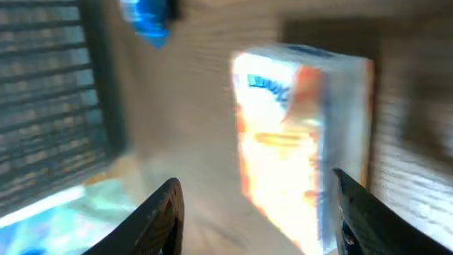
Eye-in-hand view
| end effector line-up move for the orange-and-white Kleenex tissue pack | 1.8 cm right, then 3.3 cm up |
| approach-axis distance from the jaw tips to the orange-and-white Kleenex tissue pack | 1.7 cm |
